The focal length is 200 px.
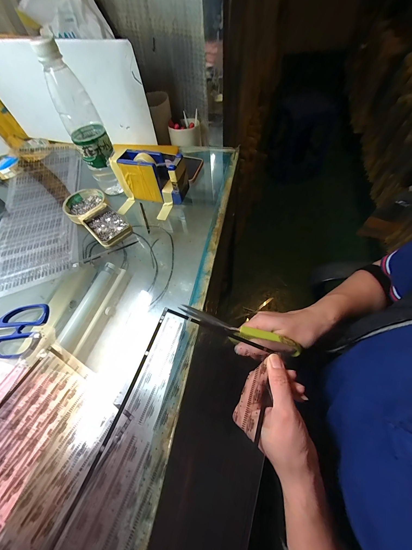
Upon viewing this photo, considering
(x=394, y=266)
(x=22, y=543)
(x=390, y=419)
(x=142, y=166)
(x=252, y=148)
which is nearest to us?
(x=390, y=419)

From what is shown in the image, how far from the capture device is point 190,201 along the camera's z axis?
67.5 centimetres

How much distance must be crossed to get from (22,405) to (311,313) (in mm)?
383

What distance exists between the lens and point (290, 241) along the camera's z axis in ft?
5.843

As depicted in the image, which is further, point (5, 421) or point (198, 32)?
point (198, 32)

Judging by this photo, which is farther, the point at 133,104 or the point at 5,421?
the point at 133,104

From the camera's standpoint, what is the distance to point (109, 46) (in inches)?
15.20

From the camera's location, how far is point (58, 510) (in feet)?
0.656

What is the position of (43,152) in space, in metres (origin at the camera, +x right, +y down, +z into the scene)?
(-0.445, -0.335, 0.559)

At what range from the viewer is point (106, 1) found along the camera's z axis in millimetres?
448

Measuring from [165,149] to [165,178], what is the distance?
0.653ft

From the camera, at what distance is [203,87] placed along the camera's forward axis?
0.495 metres

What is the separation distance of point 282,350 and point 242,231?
5.387 feet

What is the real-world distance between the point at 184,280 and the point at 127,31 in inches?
23.58

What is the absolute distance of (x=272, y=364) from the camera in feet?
0.776

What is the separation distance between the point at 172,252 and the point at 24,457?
1.477 feet

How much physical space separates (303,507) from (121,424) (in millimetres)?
193

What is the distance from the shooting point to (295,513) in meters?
0.185

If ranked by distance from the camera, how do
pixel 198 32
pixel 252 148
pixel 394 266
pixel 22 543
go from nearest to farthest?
pixel 22 543, pixel 394 266, pixel 198 32, pixel 252 148

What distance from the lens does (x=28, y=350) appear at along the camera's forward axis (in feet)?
0.900

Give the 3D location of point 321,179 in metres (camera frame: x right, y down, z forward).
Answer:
(0.858, -0.711, 1.518)

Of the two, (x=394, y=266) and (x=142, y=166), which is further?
(x=142, y=166)

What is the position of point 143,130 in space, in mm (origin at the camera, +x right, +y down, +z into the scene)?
(-159, -366, 515)
